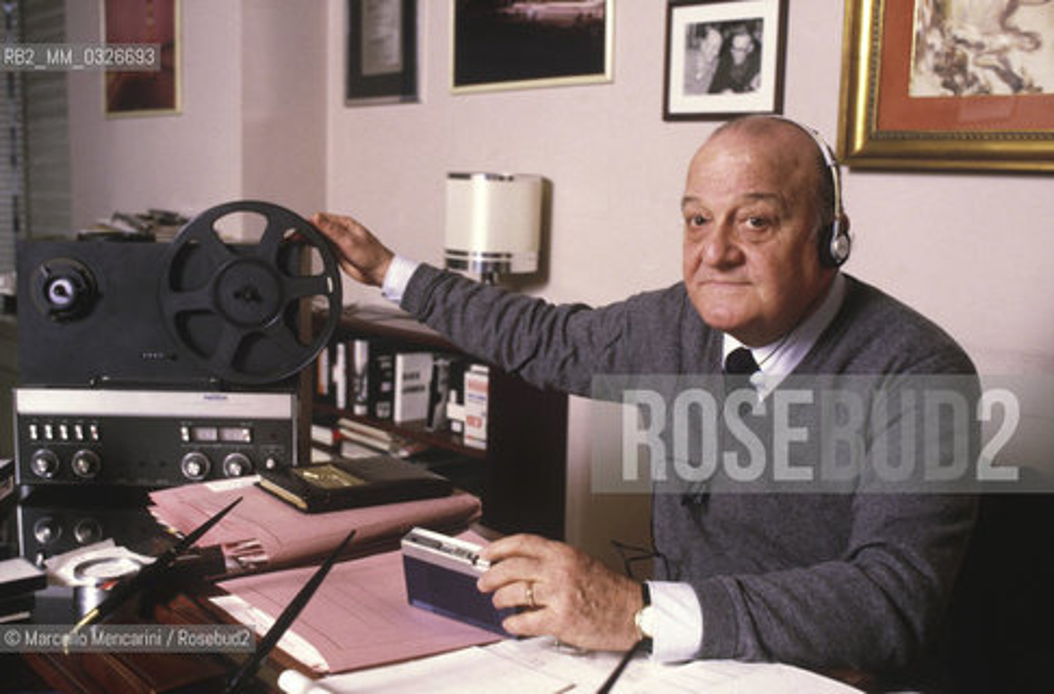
- the black headphone at column 836, row 230 camera distance: 1.87 metres
- the gray cardigan sweater at column 736, row 538 depth (from camera): 1.92 metres
- the black tape reel at column 250, row 296 depth: 2.01 metres
- dist the black book at column 354, row 484 to the black headphone at column 836, row 230: 0.65 metres
- the black book at column 354, row 484 z distance from camera: 1.83 metres
- the surface at column 254, row 419 depth estimate: 2.02 metres
